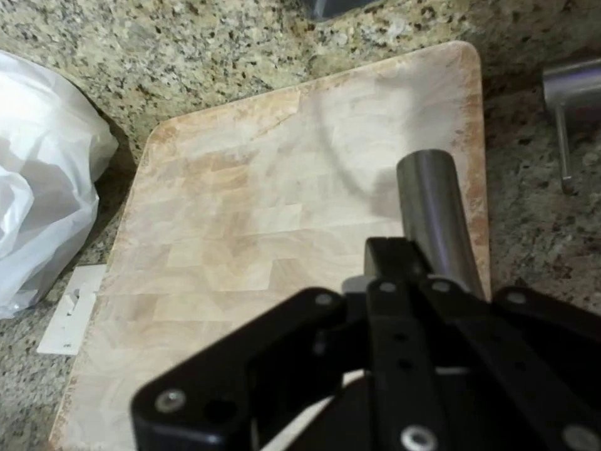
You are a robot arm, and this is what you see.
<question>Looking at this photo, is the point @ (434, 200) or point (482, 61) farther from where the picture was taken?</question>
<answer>Point (482, 61).</answer>
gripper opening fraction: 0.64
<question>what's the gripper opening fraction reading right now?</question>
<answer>the gripper opening fraction is 0.64.</answer>
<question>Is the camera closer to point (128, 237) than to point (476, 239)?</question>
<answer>No.</answer>
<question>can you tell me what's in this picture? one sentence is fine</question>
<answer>a black gripper reaches over a pale wooden cutting board on a speckled granite counter, with a metal cylinder near its jaws and a white plastic bag off to the left.</answer>
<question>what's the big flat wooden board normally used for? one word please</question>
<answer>cutting</answer>
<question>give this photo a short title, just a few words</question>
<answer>robot gripper above a kitchen counter</answer>
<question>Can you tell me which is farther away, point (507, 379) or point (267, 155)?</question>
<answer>Point (267, 155).</answer>
